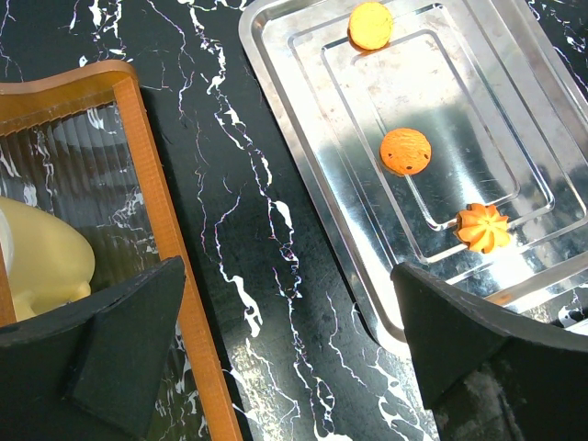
In the image, the sideways direction away from the round orange cookie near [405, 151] for the gripper is left.
The gripper backs away from the orange flower-shaped biscuit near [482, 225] by moving to the left.
In image terms, the vertical direction the round orange cookie must move to reach the orange flower-shaped biscuit is down.
